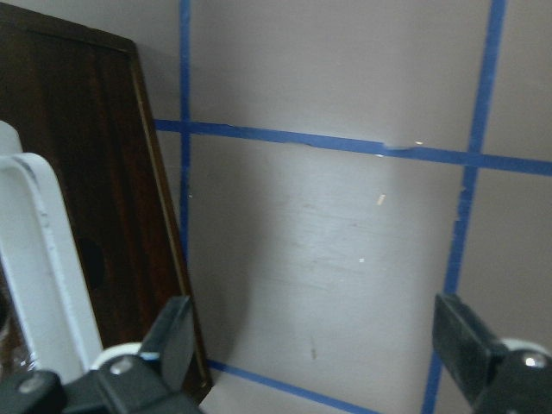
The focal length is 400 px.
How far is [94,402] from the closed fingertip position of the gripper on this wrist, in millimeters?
87

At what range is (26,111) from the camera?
24.9 cm

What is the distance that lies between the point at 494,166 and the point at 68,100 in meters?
0.304

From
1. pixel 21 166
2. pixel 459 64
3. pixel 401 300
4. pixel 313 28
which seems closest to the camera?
pixel 21 166

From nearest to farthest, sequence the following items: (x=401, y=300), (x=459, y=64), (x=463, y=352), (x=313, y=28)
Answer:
(x=463, y=352), (x=459, y=64), (x=313, y=28), (x=401, y=300)

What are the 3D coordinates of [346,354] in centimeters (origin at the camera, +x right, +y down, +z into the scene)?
(5.5, 13.1, 35.4)

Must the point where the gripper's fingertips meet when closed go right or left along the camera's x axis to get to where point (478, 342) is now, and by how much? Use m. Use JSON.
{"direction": "right", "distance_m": 0.042}

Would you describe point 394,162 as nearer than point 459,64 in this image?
No

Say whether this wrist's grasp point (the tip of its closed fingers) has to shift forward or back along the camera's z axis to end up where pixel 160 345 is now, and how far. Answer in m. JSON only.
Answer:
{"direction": "back", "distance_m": 0.049}

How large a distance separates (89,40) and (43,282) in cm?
18.4

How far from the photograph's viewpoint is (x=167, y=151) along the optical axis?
0.368 meters

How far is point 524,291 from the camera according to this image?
295 millimetres

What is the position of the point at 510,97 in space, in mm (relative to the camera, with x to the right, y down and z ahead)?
(154, -73, 273)

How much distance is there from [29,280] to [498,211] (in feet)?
1.007

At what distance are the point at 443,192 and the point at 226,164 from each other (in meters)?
0.179

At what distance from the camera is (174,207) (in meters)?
0.377

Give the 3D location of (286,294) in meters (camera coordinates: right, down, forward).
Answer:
(0.003, 0.080, 0.362)

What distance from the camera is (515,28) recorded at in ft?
0.867

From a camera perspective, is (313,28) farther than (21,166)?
Yes

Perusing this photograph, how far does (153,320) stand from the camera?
0.341m

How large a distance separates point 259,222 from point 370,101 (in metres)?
0.137

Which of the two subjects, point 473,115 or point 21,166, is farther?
point 473,115

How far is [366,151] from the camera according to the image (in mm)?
312

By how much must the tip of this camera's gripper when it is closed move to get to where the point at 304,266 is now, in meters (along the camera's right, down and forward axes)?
(0.007, 0.014, 0.191)

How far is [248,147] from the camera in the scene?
13.53 inches

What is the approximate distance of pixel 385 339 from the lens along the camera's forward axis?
1.114 ft

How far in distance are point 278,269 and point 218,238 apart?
62mm
